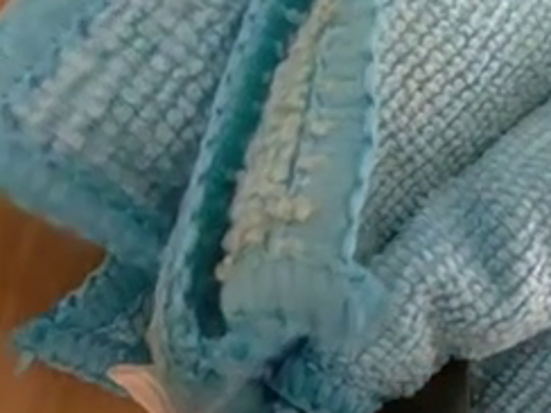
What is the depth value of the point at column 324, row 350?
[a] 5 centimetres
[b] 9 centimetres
[b] 9 centimetres
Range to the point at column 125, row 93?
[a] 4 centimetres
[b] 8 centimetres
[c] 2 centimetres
[b] 8 centimetres
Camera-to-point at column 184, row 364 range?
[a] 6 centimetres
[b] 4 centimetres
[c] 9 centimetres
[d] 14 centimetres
[c] 9 centimetres
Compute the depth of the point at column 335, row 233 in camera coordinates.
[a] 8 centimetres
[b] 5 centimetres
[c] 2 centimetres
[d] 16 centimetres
[a] 8 centimetres
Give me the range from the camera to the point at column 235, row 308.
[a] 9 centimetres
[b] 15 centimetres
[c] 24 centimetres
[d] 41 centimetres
[a] 9 centimetres
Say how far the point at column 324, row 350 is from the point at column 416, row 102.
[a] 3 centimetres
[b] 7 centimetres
[a] 3 centimetres
